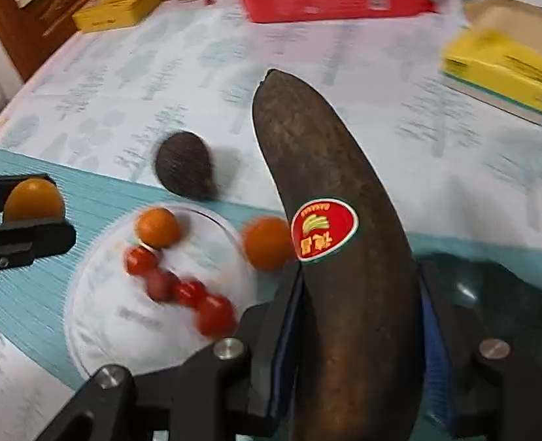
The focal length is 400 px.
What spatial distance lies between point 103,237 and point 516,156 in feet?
1.424

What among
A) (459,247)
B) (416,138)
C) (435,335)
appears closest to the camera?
(435,335)

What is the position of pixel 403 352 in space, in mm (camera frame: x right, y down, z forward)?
(30, 33, 90)

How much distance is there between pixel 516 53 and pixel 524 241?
20.3cm

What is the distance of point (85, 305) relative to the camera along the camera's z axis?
1.198 ft

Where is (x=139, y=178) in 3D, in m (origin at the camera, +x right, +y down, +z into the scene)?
(-0.152, -0.043, 0.439)

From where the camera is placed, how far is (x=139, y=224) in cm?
36.1

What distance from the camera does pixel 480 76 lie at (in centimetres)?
36.0

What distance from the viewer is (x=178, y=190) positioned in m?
0.378

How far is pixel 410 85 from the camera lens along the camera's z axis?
42.2 cm

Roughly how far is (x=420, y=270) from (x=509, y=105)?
351mm

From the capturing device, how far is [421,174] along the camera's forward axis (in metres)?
0.354

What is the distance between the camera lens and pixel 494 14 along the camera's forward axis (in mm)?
322

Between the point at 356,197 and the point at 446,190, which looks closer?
the point at 356,197

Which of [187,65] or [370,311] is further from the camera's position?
[187,65]

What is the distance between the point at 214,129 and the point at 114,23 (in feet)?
1.482

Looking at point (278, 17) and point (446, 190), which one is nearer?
point (446, 190)

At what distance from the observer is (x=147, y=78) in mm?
557

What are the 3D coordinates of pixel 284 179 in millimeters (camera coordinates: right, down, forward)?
(4, -13, 128)

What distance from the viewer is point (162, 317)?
13.38 inches

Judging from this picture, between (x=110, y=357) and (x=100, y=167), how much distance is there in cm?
24.1

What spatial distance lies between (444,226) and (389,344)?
26.1cm

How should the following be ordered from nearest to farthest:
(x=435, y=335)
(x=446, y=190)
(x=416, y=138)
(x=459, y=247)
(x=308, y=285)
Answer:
(x=435, y=335)
(x=308, y=285)
(x=459, y=247)
(x=446, y=190)
(x=416, y=138)
